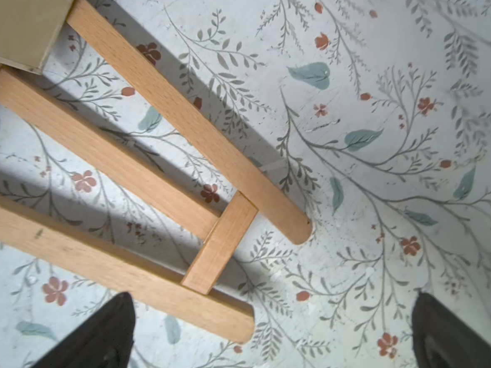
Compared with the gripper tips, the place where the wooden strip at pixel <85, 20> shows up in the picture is higher.
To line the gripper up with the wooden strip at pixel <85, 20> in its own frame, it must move 7.7 centimetres up.
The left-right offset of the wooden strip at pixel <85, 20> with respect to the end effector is 11.9 centimetres left.
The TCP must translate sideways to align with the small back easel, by 5.9 centimetres left.
